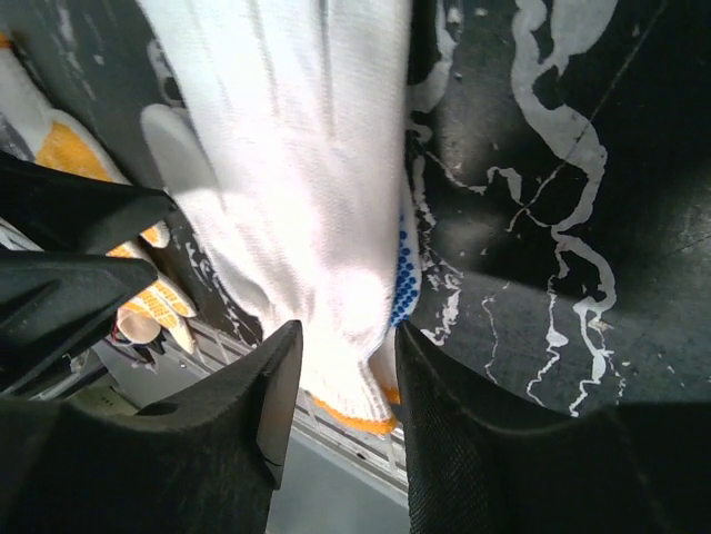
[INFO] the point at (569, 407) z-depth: 16.4 centimeters
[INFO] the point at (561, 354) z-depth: 15.2 centimeters
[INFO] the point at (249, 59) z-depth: 14.5 centimeters
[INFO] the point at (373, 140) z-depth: 13.3 centimeters
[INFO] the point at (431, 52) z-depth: 12.1 centimeters
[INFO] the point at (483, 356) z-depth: 17.6 centimeters
